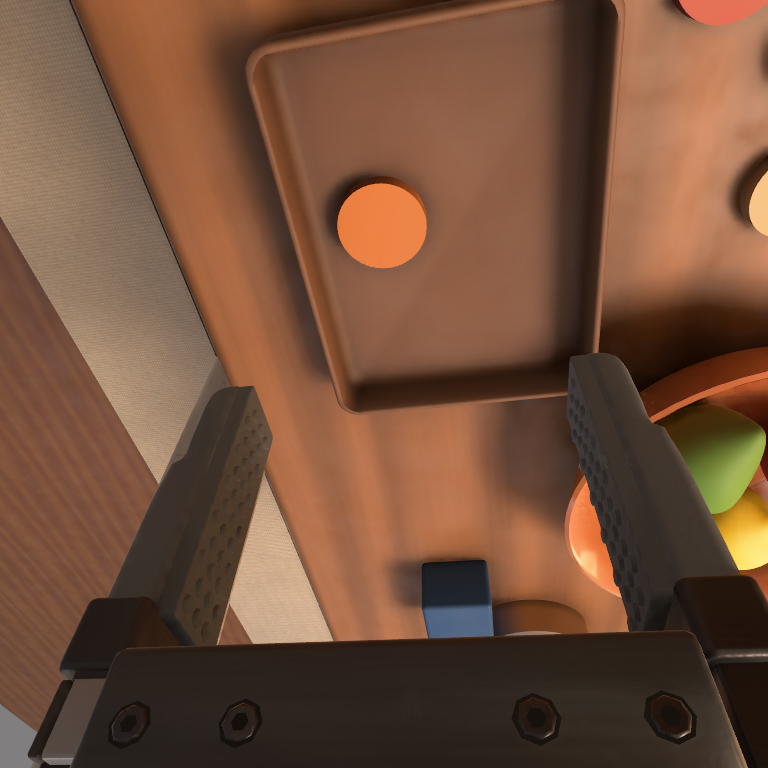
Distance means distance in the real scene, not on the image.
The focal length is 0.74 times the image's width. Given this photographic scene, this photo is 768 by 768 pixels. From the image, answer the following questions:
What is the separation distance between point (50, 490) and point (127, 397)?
0.456 metres

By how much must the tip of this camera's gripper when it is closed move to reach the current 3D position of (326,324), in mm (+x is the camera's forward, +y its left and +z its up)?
(126, 32, 30)

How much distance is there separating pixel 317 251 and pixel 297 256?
2.2cm

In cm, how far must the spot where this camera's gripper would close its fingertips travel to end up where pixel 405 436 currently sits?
19.4

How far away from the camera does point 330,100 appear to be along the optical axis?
212 mm

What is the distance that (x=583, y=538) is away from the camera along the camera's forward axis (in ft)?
1.017

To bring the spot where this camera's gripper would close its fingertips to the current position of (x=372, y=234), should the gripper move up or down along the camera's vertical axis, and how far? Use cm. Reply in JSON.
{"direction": "up", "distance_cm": 6.4}

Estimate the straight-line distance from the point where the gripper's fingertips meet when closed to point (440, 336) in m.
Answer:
0.149

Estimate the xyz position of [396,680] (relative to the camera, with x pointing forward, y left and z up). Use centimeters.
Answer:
(6.4, -0.1, -3.3)

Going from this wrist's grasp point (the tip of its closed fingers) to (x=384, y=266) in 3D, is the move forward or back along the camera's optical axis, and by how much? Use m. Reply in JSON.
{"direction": "forward", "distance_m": 0.113}

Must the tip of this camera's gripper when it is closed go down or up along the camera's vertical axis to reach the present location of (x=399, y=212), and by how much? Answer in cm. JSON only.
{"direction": "up", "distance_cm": 7.1}

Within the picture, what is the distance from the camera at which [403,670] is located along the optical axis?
64 millimetres

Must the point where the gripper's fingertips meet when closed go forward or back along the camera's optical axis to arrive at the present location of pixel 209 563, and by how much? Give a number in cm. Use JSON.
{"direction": "back", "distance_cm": 3.0}

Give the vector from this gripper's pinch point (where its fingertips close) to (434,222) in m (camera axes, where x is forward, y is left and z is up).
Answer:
(0.109, -0.015, 0.071)

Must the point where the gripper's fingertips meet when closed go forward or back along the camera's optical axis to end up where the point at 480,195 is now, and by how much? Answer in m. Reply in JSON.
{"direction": "forward", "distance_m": 0.101}

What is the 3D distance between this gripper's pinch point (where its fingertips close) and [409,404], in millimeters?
147

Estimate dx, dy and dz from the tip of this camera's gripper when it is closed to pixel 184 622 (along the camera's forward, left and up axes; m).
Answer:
(-0.041, 0.037, -0.034)

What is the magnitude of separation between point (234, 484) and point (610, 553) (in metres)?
0.070

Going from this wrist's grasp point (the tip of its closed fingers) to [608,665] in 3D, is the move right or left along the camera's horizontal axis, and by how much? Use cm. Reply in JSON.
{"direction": "right", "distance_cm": 1.8}

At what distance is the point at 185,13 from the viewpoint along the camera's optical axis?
0.652 ft
